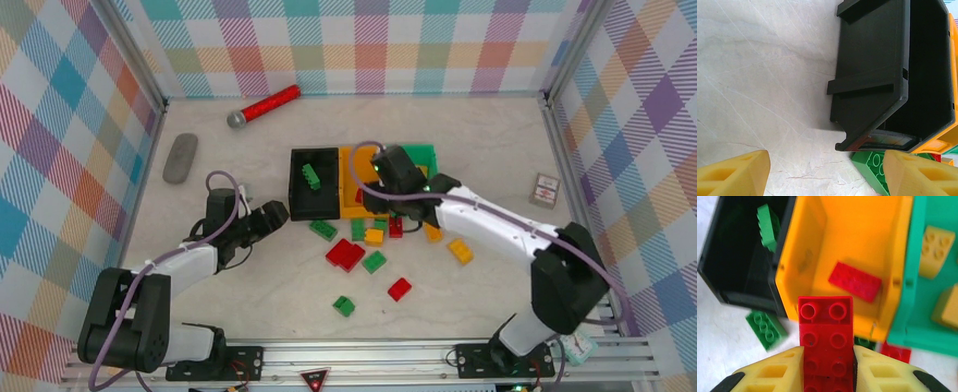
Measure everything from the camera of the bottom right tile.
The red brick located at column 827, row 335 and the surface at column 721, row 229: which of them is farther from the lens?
The surface at column 721, row 229.
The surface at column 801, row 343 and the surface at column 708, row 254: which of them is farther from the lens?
The surface at column 708, row 254.
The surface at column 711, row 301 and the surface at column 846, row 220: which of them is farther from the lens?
The surface at column 711, row 301.
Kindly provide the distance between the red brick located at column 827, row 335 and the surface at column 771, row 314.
Roughly 15.4 cm.
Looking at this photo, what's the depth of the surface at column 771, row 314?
Roughly 21.8 cm.
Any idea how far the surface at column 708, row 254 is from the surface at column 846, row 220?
Roughly 19.6 cm.
